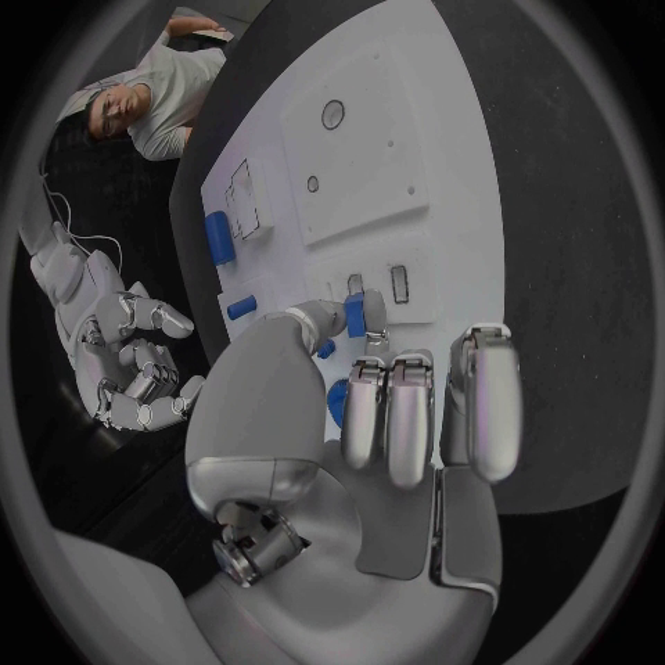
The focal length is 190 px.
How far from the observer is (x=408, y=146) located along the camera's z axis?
0.309ft

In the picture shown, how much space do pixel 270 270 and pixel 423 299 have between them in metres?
0.165

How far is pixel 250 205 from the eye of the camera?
0.553 ft

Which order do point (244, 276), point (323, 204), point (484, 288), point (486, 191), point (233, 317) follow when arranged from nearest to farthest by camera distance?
point (486, 191) < point (484, 288) < point (323, 204) < point (233, 317) < point (244, 276)

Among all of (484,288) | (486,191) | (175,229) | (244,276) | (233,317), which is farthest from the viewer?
(175,229)

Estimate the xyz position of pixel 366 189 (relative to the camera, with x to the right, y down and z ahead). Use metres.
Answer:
(0.021, -0.083, 0.118)

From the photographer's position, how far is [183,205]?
0.326m

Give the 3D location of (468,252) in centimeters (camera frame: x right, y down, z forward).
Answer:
(8.7, -4.3, 10.2)

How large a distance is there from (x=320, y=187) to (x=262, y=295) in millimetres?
121

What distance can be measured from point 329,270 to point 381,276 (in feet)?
0.154

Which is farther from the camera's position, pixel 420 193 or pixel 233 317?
pixel 233 317

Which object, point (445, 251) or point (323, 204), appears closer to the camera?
point (445, 251)

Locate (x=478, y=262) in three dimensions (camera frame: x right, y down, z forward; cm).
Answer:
(9.4, -3.8, 10.0)

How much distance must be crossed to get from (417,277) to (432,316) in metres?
0.025

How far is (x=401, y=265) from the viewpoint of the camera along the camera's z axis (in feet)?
0.408

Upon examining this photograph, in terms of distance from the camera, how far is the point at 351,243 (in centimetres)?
14.6

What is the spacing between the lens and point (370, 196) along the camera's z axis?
0.118 m

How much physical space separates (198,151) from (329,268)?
0.364 meters

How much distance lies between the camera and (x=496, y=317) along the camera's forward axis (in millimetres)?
103

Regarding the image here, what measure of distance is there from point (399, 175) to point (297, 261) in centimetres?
11.5

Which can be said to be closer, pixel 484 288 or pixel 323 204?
pixel 484 288

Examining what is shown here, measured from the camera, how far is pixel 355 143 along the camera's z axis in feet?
0.358

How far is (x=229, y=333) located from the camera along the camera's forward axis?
0.292 m
